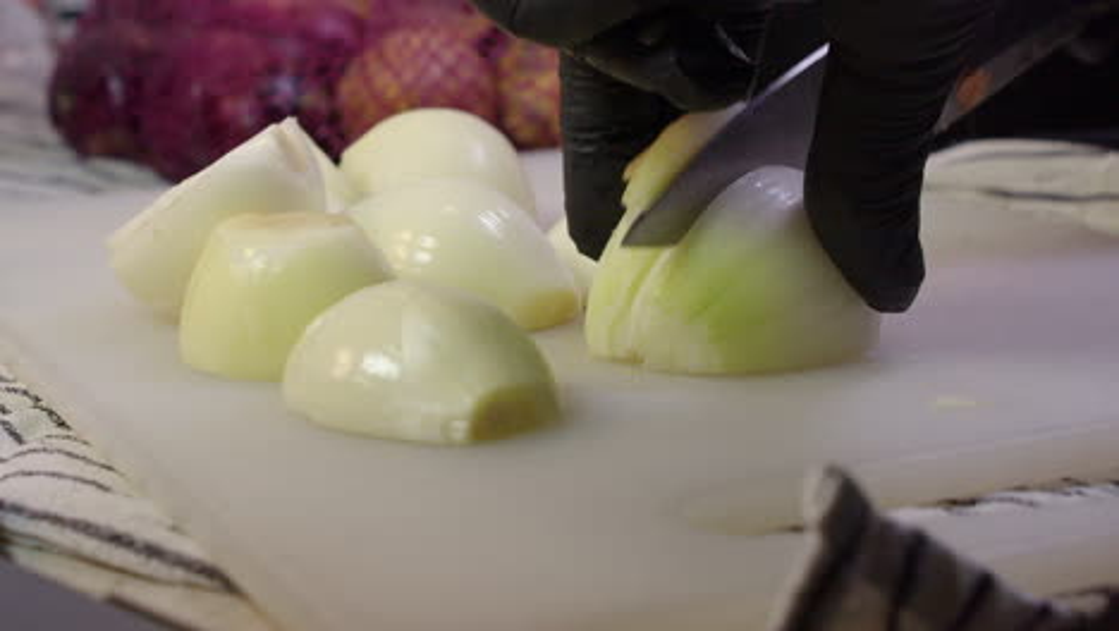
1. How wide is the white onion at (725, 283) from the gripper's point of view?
roughly 8.0 cm
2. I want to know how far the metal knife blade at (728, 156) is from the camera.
Around 67.1 cm.
